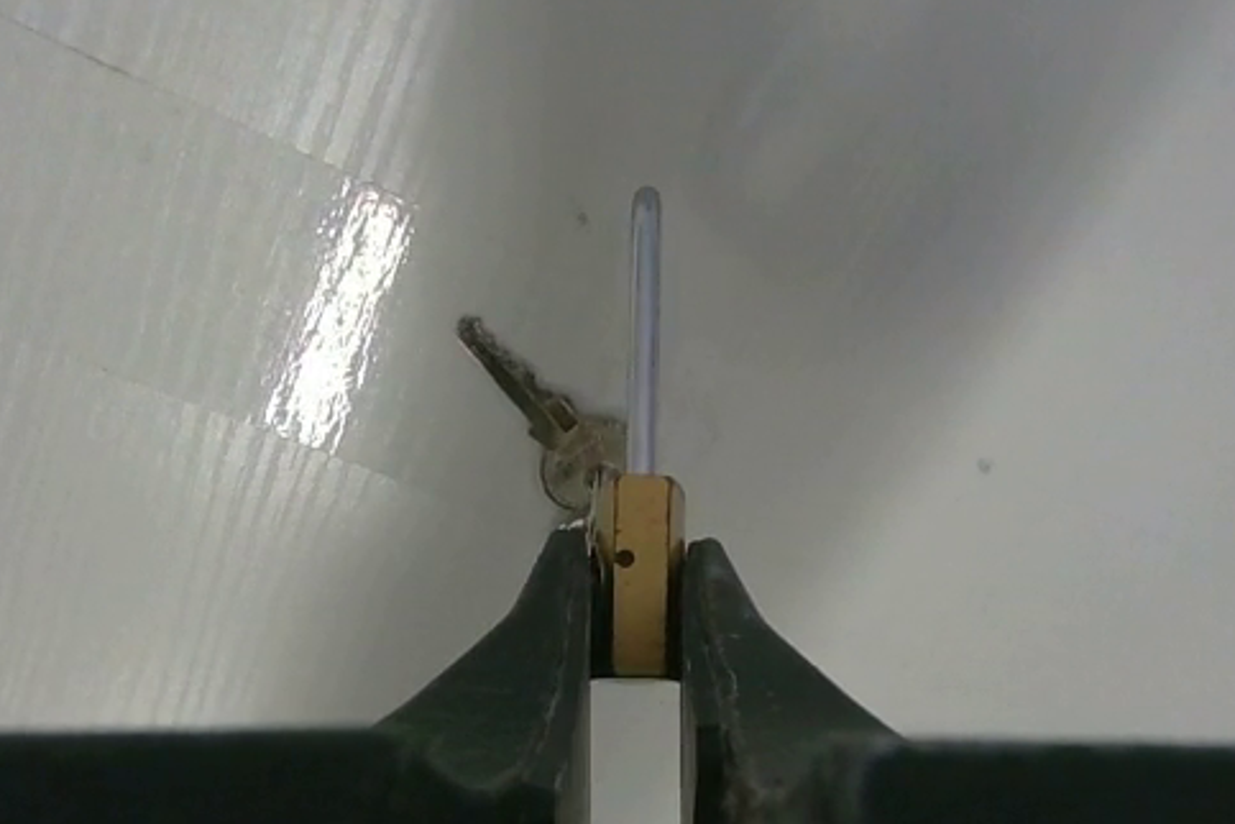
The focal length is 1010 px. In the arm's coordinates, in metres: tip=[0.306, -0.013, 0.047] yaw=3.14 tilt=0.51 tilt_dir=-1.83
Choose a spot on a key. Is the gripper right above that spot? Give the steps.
Key: pixel (579, 443)
Where the gripper would land: (616, 450)
Gap right in the picture ~ -0.007 m
Gap up in the picture ~ 0.001 m
Picture right, in the arm's axes = (cos(yaw), sin(yaw)) = (cos(3.14), sin(3.14)) = (-1.000, 0.002)
Picture up, in the arm's axes = (-sin(yaw), cos(yaw)) = (-0.002, -1.000)
Move = gap right * picture right + gap up * picture up = -0.007 * (-1.000, 0.002) + 0.001 * (-0.002, -1.000) = (0.007, -0.001) m
Target = tip + move = (0.306, -0.013) + (0.007, -0.001) = (0.313, -0.014) m
Length of the move = sqrt(0.007**2 + (-0.001)**2) = 0.007 m
Lined up (within 0.02 m)? 0.007 < 0.02, so yes
